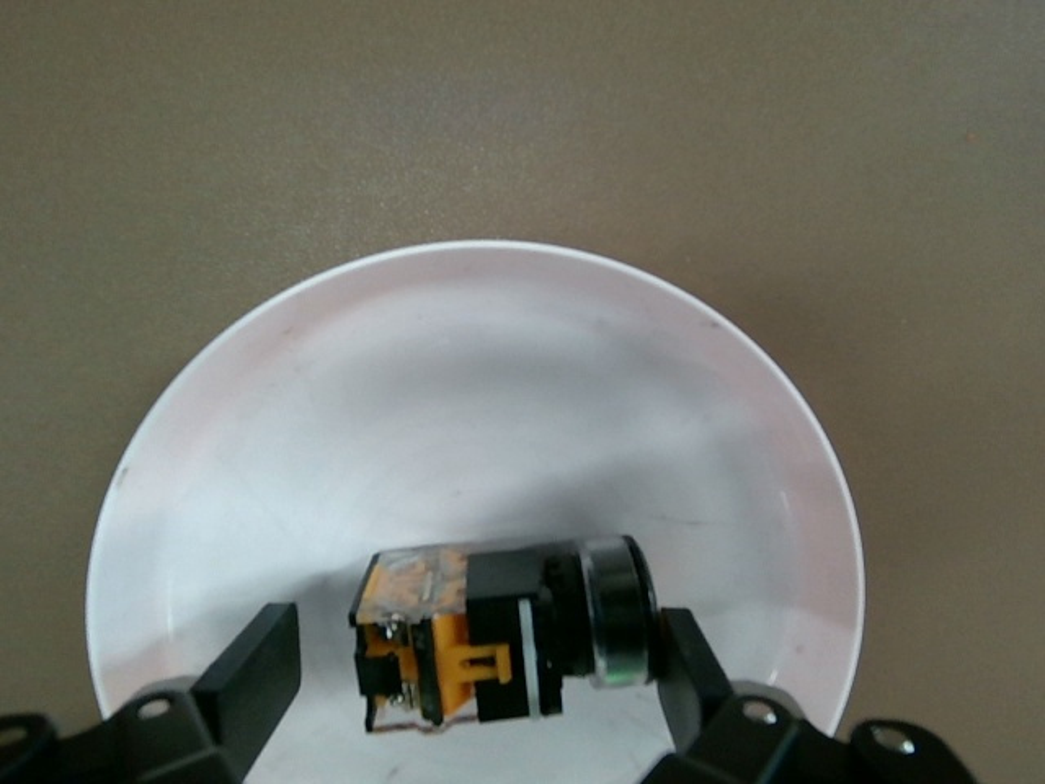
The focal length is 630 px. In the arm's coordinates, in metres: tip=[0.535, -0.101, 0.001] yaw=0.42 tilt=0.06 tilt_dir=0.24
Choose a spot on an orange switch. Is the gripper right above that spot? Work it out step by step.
Orange switch: at (495, 652)
Spot straight below the gripper: (484, 624)
Error right in the image ≈ 0.002 m
Error up in the image ≈ 0.011 m, after correcting for the viewing angle (in raw pixels, the point is below the landing spot)
Image right, in the arm's axes = (cos(yaw), sin(yaw)) = (cos(0.42), sin(0.42)) = (0.913, 0.408)
Image up, in the arm's axes = (-sin(yaw), cos(yaw)) = (-0.408, 0.913)
Move = error right × image right + error up × image up = 0.002 × (0.913, 0.408) + 0.011 × (-0.408, 0.913) = (-0.003, 0.011) m
New position = tip + move = (0.535, -0.101) + (-0.003, 0.011) = (0.532, -0.090) m
Distance to move = √((-0.003)² + 0.011²) = 0.011 m
Lined up (within 0.02 m)? 0.011 < 0.02, so yes
